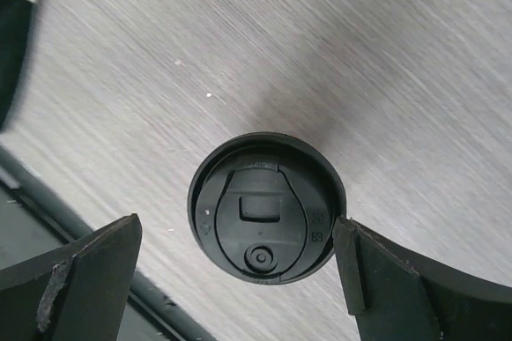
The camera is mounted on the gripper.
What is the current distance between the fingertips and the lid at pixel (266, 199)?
0.028 metres.
